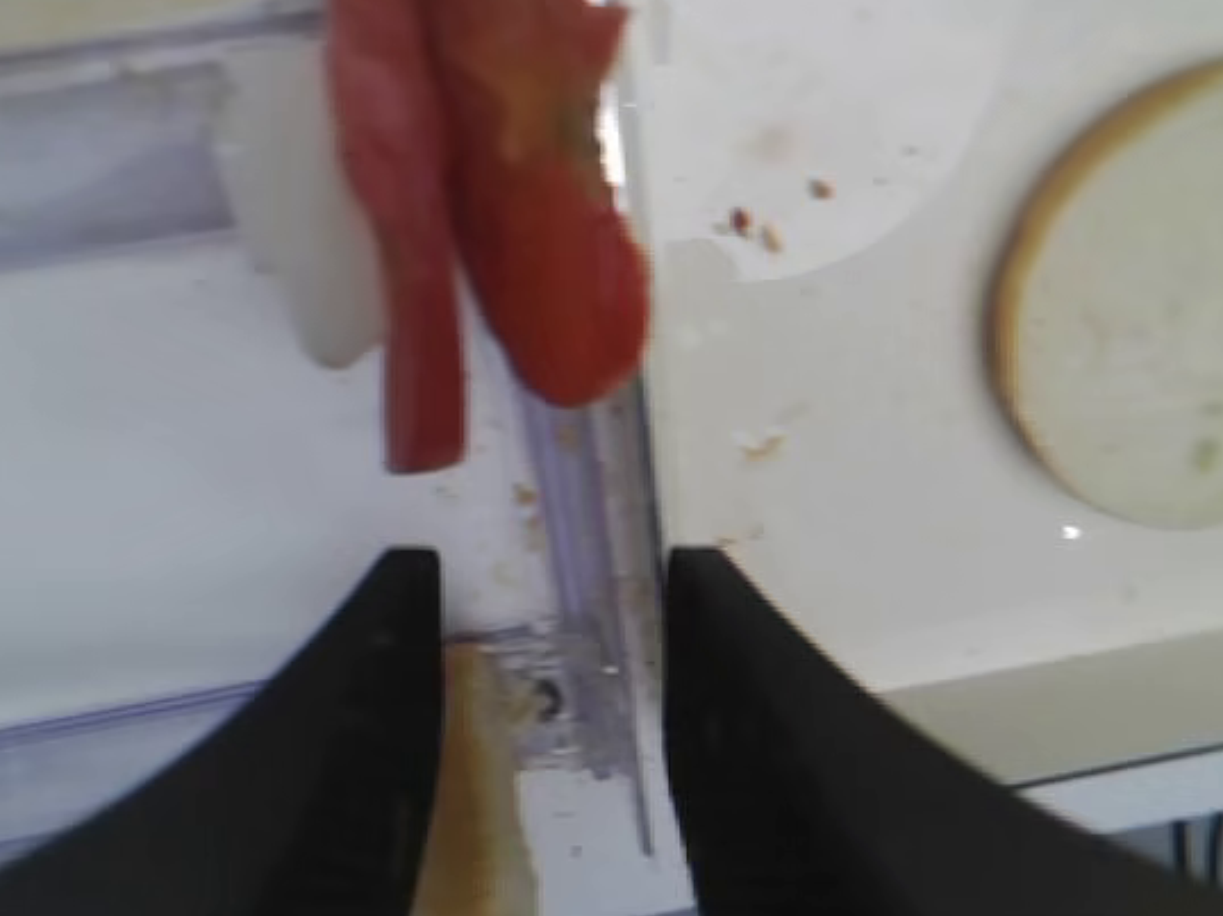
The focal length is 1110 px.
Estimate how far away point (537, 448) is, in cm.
22.2
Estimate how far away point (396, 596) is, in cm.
10.3
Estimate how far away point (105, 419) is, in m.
0.206
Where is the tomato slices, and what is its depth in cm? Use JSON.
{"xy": [489, 153], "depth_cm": 14.8}
